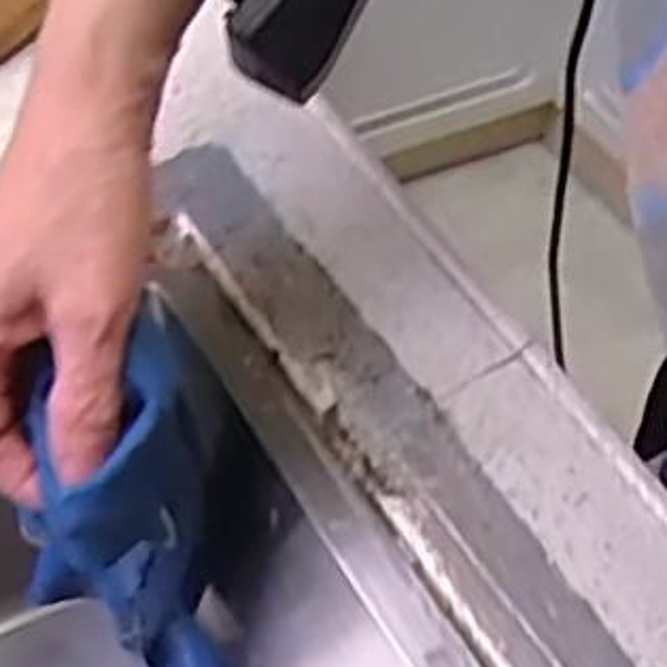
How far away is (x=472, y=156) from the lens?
1.941 meters

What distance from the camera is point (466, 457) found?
432 millimetres

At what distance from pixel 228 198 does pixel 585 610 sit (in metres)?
0.220

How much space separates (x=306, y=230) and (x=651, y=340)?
3.963ft

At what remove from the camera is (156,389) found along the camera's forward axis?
37.1cm

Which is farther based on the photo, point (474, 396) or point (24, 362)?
point (474, 396)

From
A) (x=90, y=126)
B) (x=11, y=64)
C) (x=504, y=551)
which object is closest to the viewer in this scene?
(x=90, y=126)

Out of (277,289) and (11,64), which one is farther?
(11,64)

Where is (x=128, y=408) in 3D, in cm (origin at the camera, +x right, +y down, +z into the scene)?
(-6.1, 2.2, 36.7)

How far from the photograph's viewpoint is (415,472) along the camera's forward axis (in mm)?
425

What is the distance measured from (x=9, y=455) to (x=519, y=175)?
1566mm

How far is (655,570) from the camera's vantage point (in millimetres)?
408

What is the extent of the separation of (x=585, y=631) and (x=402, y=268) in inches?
6.51

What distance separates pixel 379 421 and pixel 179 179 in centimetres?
14.5

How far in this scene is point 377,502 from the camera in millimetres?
417

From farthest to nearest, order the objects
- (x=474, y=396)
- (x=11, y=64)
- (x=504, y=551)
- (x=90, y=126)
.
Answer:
(x=11, y=64)
(x=474, y=396)
(x=504, y=551)
(x=90, y=126)

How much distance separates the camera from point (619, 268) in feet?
5.435

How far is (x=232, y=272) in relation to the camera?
484 mm

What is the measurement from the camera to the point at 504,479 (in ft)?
1.401

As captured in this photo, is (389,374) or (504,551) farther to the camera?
(389,374)

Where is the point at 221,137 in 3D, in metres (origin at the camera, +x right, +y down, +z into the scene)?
(-0.048, -0.084, 0.538)

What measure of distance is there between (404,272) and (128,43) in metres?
0.171

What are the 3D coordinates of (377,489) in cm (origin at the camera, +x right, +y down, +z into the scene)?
(1.5, 5.2, 42.0)
